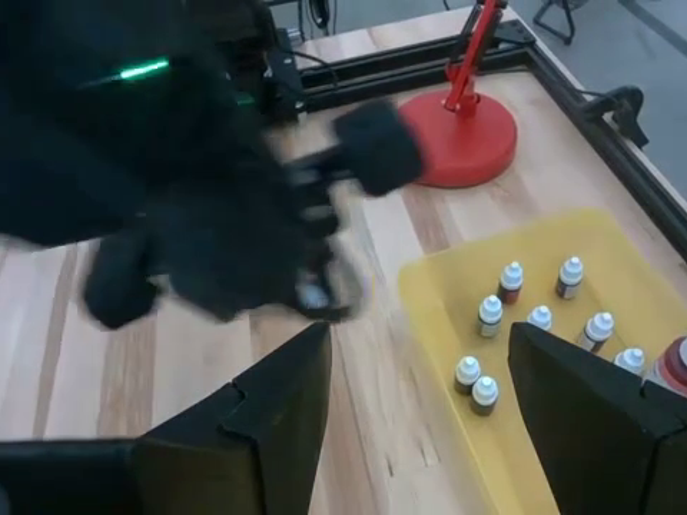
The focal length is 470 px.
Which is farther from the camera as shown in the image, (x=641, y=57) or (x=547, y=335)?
(x=641, y=57)

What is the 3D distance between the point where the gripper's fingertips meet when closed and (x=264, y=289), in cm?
9.1

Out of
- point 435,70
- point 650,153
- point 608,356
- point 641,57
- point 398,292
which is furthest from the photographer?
point 641,57

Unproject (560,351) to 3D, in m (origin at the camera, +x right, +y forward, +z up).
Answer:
(0.041, 0.085, -0.018)

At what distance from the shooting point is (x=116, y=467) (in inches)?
1.47

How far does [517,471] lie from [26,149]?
1.116 ft

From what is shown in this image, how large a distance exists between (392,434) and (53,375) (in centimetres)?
30.7

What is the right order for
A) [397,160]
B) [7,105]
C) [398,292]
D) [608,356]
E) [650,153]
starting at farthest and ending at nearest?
[650,153] > [398,292] > [608,356] > [397,160] > [7,105]

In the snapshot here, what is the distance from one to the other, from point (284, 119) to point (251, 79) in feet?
0.20

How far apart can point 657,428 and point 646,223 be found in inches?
18.01

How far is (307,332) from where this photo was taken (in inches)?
3.98

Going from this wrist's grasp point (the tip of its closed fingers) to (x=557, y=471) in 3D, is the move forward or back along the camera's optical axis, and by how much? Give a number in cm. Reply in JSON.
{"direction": "back", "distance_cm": 2.7}

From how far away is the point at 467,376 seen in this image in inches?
13.22

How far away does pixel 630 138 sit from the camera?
1.624 feet

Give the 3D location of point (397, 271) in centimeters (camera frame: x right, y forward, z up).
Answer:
(5.2, 44.5, -1.3)

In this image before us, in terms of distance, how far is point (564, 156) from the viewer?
0.50 metres

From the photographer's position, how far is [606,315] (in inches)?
13.39

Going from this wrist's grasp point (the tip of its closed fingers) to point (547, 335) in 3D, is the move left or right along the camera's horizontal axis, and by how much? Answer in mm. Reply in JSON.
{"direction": "right", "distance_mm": 25}

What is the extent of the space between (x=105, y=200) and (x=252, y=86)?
19.11 inches

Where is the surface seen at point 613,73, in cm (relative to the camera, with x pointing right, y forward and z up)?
(116.9, 192.9, 79.7)

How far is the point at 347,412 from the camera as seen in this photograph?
1.212 feet

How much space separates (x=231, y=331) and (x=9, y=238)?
0.31 metres

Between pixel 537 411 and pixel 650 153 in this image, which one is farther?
pixel 650 153

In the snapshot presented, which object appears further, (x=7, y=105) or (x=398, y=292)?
(x=398, y=292)

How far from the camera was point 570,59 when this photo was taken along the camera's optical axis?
2019 millimetres

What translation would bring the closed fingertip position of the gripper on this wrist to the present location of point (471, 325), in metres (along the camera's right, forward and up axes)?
(0.094, 0.290, -0.040)

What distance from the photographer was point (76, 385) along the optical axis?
421 millimetres
